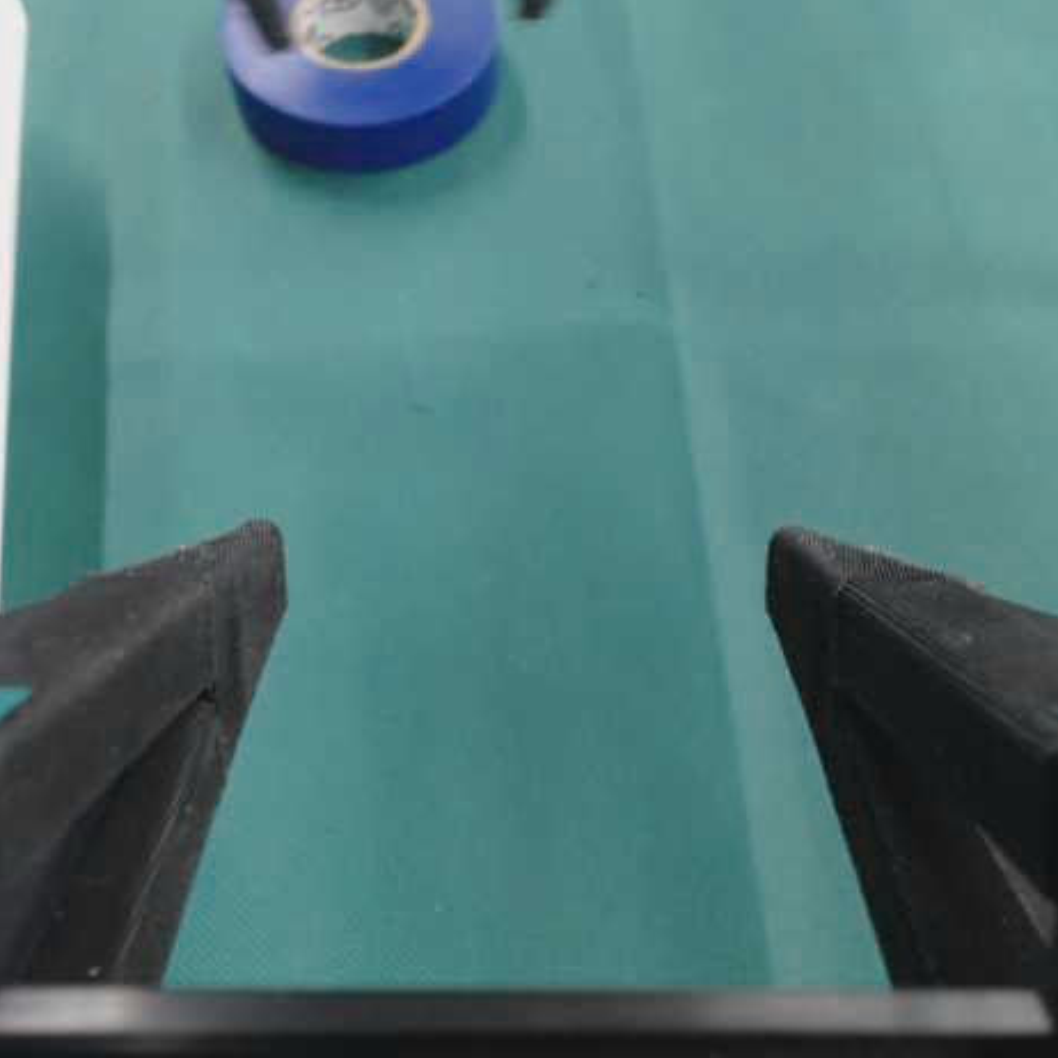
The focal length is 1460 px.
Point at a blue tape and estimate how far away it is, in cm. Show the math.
Position in the image: (328, 117)
Edge pixels: (230, 65), (495, 65)
Span in the image = 495 - 230 = 265 px
Real span: about 7.0 cm
Depth = focal length * real span / span in the image = 1460 * 7.0 / 265 = 38.6 cm
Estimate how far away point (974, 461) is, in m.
0.341
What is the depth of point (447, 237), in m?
0.377
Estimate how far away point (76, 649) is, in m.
0.118
